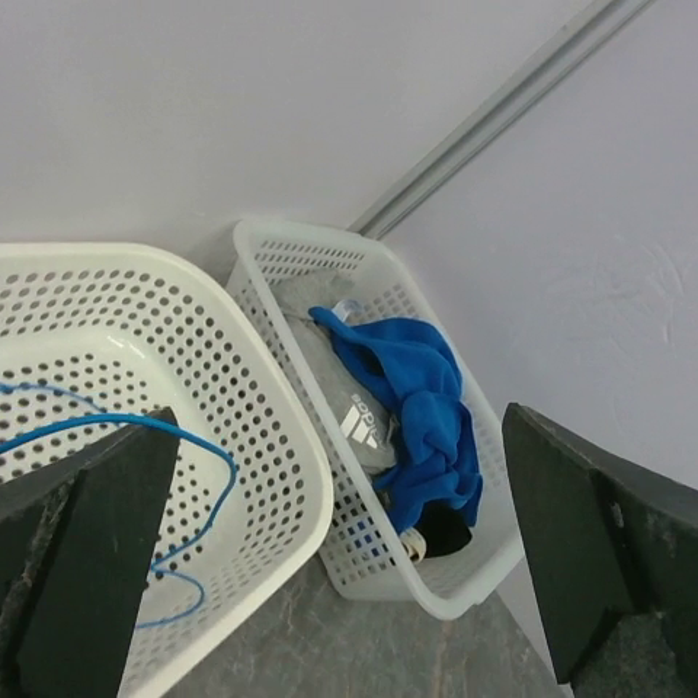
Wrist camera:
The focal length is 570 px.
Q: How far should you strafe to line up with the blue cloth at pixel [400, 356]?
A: My estimate is 49 mm to the right.
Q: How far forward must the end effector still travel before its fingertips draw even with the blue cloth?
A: The blue cloth: 226 mm.
